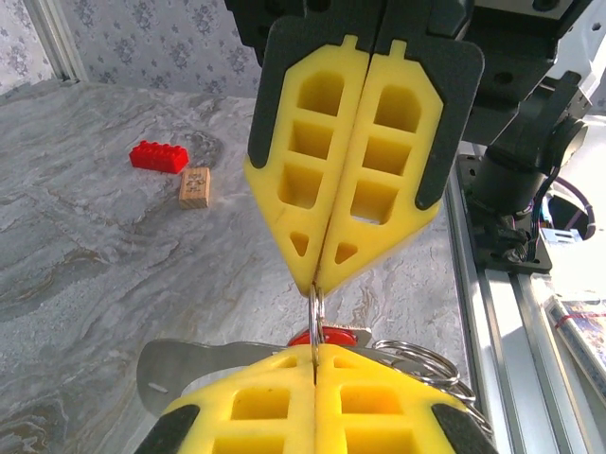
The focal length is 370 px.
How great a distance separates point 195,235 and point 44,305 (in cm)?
14.1

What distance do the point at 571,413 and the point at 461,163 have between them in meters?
0.303

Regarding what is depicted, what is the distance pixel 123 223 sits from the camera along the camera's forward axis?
0.391 meters

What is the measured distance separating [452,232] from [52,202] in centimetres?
44.2

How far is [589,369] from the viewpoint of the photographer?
268 mm

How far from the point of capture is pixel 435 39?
0.285 feet

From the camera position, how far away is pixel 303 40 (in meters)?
0.091

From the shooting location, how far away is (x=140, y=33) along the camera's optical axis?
691 millimetres

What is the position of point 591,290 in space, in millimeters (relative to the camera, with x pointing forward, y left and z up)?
(335, -259, -58)

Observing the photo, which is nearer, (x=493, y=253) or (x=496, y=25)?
(x=496, y=25)

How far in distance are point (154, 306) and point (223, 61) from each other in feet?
1.763

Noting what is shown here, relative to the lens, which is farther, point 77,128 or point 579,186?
point 77,128

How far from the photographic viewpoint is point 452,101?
87mm

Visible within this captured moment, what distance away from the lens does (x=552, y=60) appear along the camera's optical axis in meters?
0.110

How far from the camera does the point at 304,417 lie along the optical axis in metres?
0.061

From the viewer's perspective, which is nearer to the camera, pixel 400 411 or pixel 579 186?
pixel 400 411

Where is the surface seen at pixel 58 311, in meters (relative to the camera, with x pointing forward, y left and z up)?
(0.308, 0.209, -0.070)

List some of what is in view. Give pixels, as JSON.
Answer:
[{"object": "thin round pale metal keyring", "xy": [315, 317]}]
